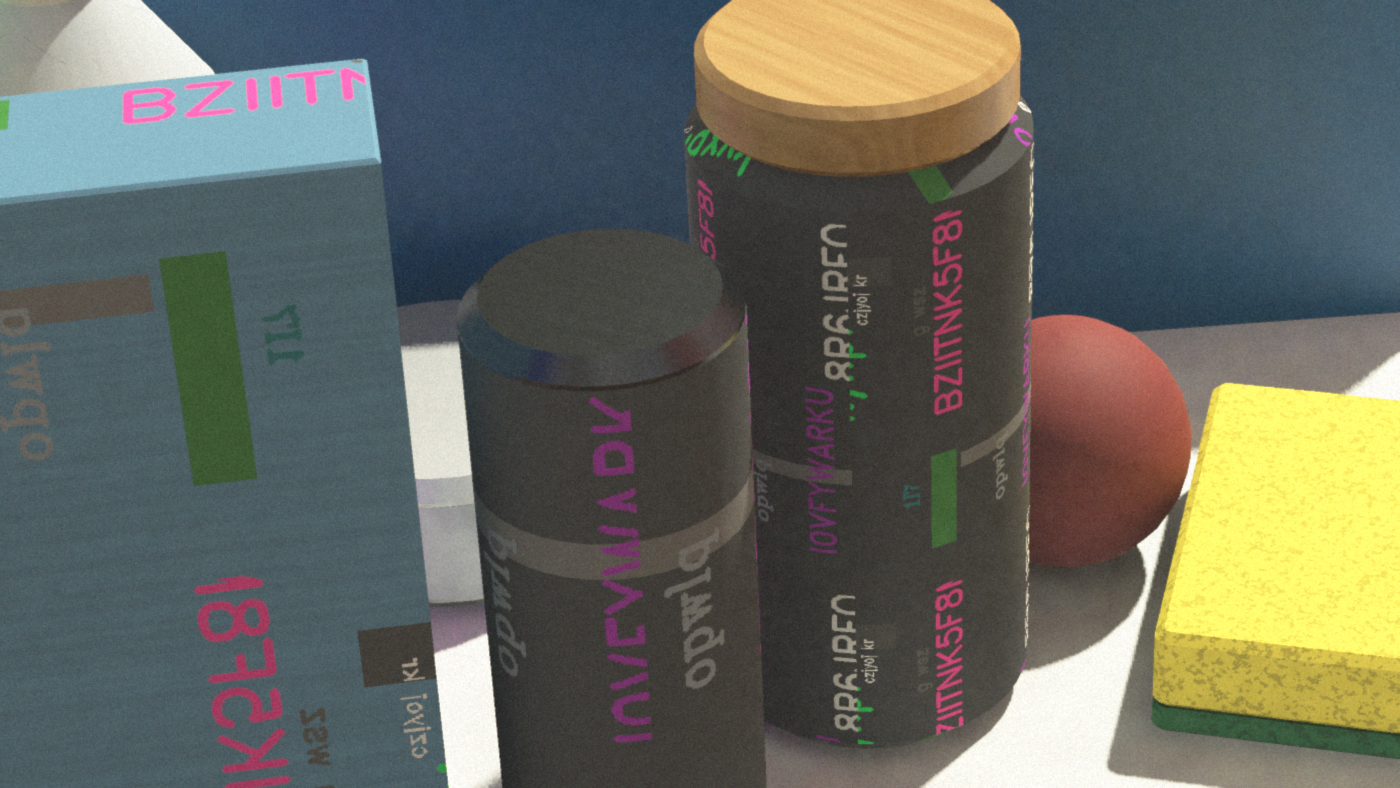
The distance separating the ball @ x=1100, y=441 and the jar @ x=877, y=348 is roughly 9.5 cm.
Of pixel x=679, y=585 and the ball @ x=1100, y=441, the one nearer the lens is pixel x=679, y=585.
Of the pair pixel x=881, y=626 and pixel x=371, y=217, the one farther out is pixel x=881, y=626.
In camera coordinates, the jar @ x=877, y=348 has a depth of 64.2 cm.
The depth of pixel x=651, y=471 is 59.7 cm.
